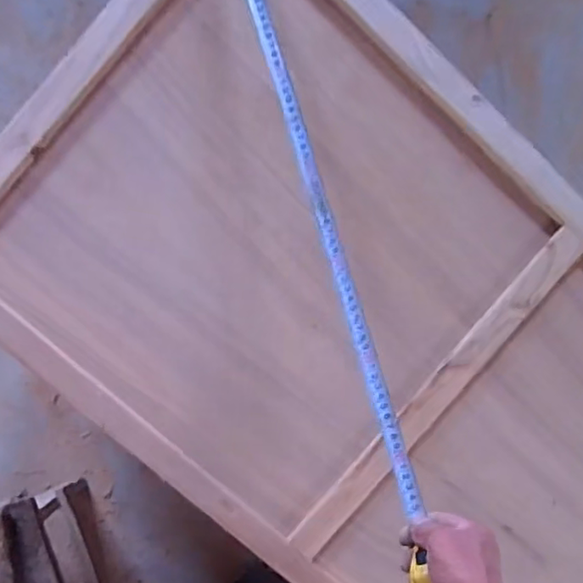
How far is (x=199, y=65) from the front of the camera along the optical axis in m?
0.741

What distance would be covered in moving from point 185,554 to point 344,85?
83.9 cm

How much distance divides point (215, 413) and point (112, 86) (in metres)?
0.370

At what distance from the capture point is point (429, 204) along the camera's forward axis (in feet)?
2.369

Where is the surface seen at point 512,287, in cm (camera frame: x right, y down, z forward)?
(25.8, 0.1, 69.6)

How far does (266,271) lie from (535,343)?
32.7 cm

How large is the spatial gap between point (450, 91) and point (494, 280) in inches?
8.33

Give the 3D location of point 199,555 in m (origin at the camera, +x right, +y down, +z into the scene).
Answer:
(-0.178, 0.507, 1.063)

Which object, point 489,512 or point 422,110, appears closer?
point 489,512

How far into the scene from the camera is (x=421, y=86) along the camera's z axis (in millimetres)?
734

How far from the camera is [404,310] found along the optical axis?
0.708 metres

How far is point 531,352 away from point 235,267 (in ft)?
1.181

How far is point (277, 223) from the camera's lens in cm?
70.7

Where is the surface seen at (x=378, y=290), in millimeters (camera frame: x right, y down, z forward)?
(104, 6, 715)

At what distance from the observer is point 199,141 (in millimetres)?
732

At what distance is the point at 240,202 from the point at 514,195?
1.028 feet

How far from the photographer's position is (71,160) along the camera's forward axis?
0.724m

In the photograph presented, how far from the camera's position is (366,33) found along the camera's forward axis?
74.3 cm

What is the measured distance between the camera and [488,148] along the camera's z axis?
0.724 meters
